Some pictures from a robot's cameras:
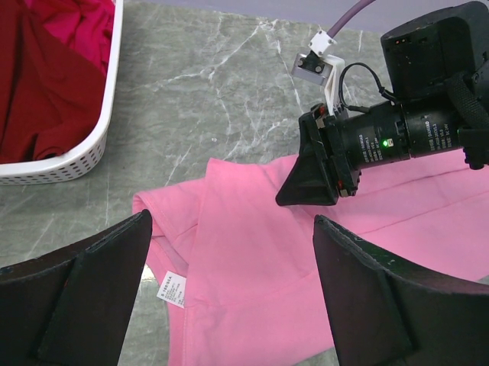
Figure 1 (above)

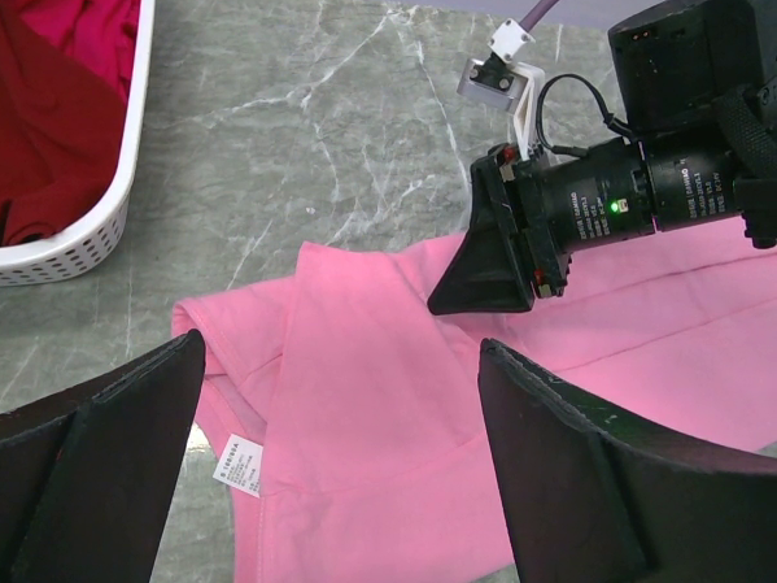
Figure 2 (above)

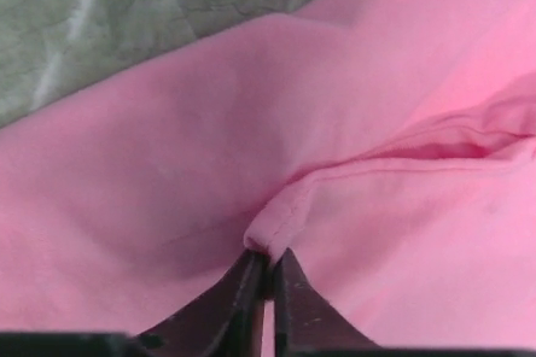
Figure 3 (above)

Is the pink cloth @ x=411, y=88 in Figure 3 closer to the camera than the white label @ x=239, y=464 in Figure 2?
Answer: yes
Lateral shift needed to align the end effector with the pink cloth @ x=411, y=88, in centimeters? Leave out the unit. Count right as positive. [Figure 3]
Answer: 4
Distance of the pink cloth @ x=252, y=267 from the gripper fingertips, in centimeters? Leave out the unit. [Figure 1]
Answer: 22
